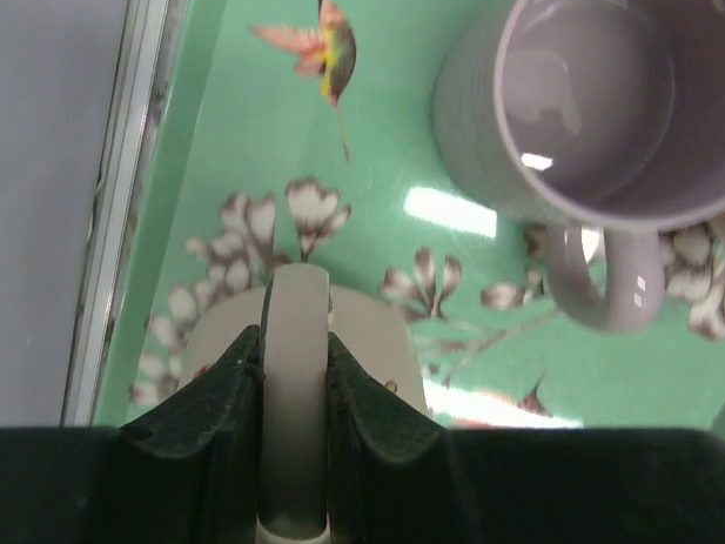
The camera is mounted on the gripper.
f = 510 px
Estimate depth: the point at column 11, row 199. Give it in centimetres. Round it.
approximately 21 cm
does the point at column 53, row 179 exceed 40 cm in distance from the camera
no
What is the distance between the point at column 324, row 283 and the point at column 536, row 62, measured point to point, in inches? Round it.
approximately 6 in
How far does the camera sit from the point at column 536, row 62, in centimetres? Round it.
approximately 23 cm
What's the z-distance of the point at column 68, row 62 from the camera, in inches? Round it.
approximately 9 in
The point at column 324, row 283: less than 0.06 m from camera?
no
